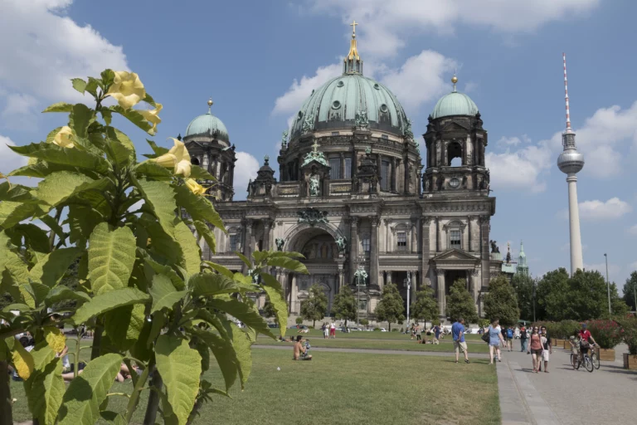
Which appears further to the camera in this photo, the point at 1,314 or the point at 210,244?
the point at 210,244

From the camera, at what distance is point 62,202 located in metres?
2.53

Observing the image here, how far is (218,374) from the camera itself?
15719 mm

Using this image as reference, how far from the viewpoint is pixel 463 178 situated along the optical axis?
68562mm

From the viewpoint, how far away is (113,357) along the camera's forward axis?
2287 mm

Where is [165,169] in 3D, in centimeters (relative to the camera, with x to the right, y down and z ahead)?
(-73, -20, 260)

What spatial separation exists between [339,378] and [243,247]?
197 ft

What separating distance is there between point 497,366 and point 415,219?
4688cm

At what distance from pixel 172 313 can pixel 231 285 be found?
41cm

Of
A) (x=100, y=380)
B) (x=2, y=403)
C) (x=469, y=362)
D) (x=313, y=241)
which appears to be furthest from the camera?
(x=313, y=241)

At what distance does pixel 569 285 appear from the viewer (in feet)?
249

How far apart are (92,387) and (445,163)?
7023 centimetres

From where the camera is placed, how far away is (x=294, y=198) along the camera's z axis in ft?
247

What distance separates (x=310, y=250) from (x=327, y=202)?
8854 millimetres

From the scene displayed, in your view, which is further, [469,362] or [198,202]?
[469,362]

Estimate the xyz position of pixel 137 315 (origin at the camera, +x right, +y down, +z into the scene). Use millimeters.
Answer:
(-809, 457, 2424)

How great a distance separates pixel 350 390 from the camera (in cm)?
1370

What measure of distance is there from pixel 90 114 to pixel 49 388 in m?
1.34

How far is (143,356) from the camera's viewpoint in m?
2.50

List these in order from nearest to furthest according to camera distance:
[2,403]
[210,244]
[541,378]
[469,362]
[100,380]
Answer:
1. [100,380]
2. [2,403]
3. [210,244]
4. [541,378]
5. [469,362]

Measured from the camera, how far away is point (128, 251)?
231 centimetres

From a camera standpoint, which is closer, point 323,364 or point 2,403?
point 2,403

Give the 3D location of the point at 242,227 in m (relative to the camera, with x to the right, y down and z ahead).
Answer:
(-10.61, 2.03, 75.94)
